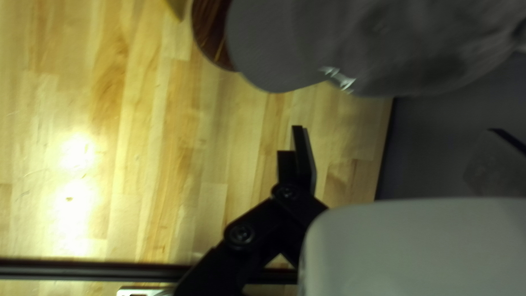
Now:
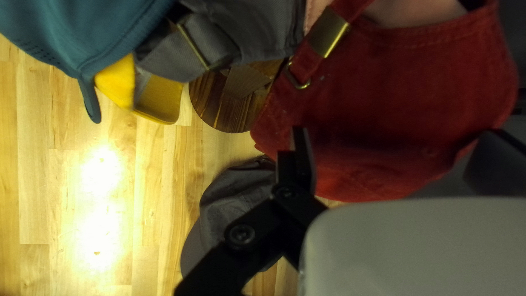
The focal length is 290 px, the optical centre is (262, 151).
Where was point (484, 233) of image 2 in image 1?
on the gripper
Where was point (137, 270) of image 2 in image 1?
[115, 223]
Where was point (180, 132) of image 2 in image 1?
[177, 67]
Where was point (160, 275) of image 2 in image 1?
[141, 229]
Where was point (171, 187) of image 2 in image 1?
[161, 128]
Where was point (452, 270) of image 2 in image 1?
on the gripper
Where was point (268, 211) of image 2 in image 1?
on the gripper
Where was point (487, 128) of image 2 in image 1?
moved
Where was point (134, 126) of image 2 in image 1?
[125, 54]
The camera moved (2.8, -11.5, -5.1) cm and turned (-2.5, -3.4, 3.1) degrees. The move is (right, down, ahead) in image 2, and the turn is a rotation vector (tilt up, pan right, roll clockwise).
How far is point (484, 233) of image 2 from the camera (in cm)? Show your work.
Same point in image 1: it moves with the camera, so can't triangulate
Depth by eye: about 6.7 cm
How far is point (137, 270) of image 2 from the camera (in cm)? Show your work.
Same point in image 1: (115, 223)
Lens distortion: small
With the camera's turn undone = (115, 223) rotated by (2.5, 3.4, -3.1) degrees = (141, 215)
Parallax in y = 215 - 270 = -55 px
Pixels from centre = 215 - 151 = 64 px
Depth = (focal length * move down - pixels from centre * move ahead) / parallax = (290 * (-11.5) - 64 * (-5.1)) / (-55) = (-3335 - (-326.4)) / (-55) = -3008.6 / (-55) = 54.7 cm
